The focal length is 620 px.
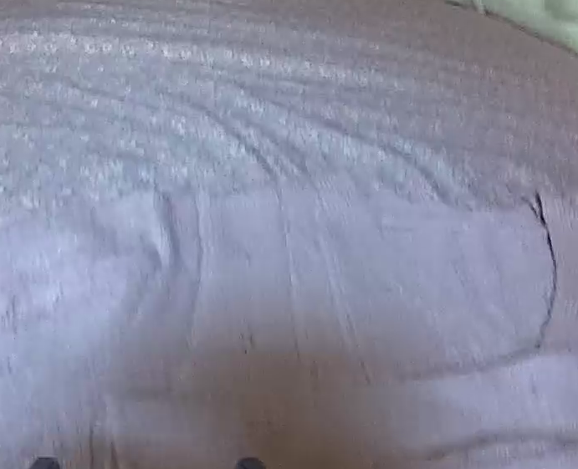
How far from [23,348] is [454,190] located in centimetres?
29.5

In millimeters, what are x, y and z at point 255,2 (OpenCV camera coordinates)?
(-32, -304, 781)

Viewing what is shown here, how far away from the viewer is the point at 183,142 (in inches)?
15.71

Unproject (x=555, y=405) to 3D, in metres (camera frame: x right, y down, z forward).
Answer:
(0.124, 0.071, 0.257)

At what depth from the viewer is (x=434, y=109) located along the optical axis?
0.538 metres

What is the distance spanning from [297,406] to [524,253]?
0.664ft

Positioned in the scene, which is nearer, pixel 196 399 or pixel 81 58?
pixel 196 399

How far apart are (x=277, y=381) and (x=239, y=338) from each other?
2.7cm

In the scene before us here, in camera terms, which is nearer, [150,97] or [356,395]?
[356,395]

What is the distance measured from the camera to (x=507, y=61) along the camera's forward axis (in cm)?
76.8

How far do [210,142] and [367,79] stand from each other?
22.7cm

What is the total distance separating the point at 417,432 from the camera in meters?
0.231

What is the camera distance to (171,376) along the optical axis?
0.231 m

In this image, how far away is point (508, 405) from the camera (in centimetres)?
25.2

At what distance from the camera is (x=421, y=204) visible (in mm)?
386

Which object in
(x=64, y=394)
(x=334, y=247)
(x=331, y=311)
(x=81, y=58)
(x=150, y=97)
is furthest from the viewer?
(x=81, y=58)

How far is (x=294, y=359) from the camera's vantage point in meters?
0.252

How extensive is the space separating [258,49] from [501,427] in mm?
444

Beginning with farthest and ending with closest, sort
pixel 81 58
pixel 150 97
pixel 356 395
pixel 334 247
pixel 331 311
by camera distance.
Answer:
pixel 81 58
pixel 150 97
pixel 334 247
pixel 331 311
pixel 356 395

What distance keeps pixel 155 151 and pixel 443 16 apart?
71.7 cm

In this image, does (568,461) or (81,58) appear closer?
(568,461)

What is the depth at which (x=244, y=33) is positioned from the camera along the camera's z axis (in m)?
0.636

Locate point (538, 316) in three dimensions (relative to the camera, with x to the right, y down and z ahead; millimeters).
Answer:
(134, 38, 313)
